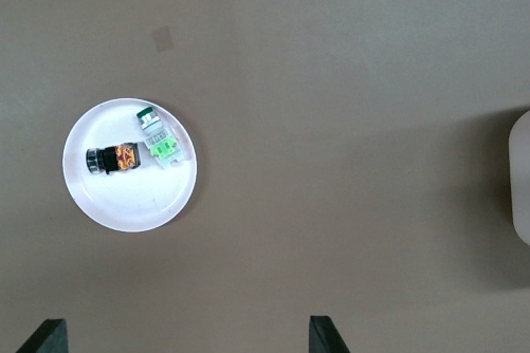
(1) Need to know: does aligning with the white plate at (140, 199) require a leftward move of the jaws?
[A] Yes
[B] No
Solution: A
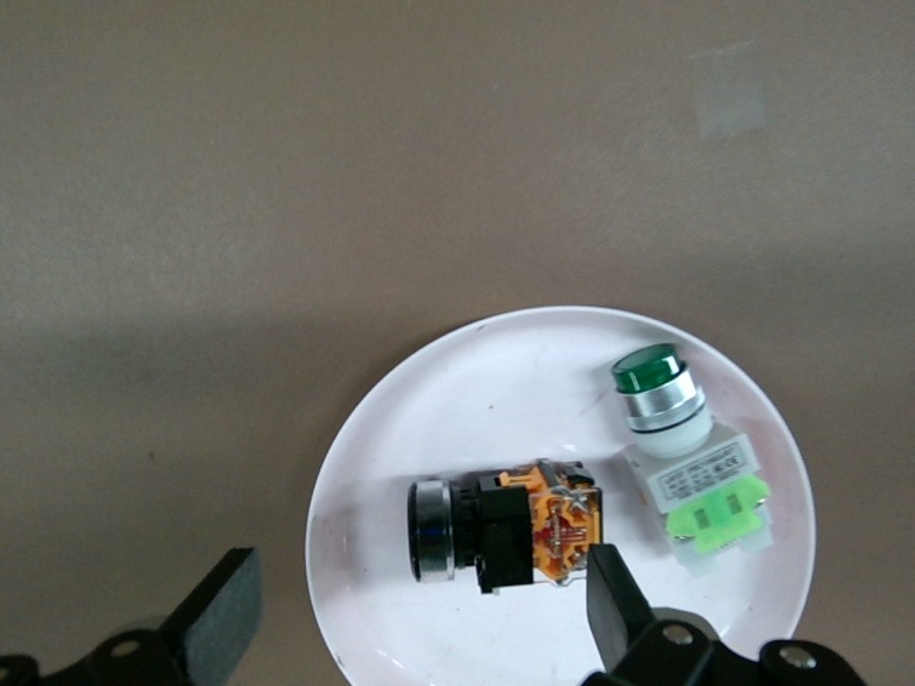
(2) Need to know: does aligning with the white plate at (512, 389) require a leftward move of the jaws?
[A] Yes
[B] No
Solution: B
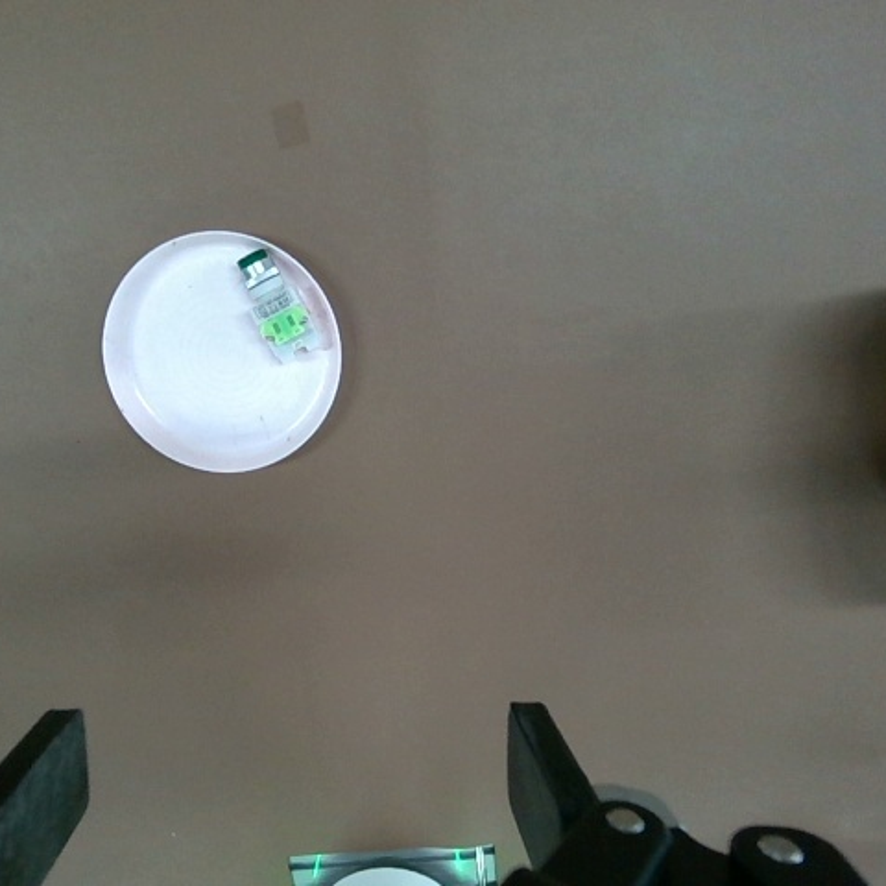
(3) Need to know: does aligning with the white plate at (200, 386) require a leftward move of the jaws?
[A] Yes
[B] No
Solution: A
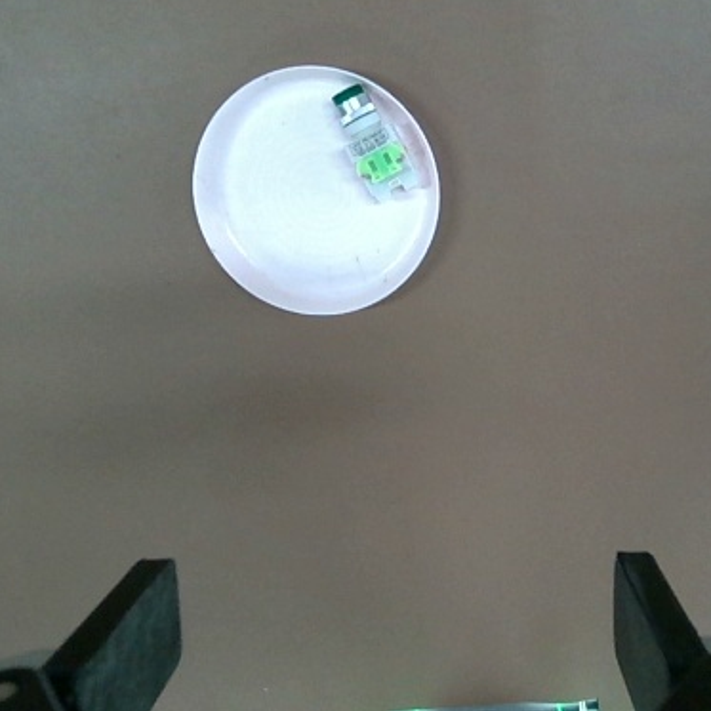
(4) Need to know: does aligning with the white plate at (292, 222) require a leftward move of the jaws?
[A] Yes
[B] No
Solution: A
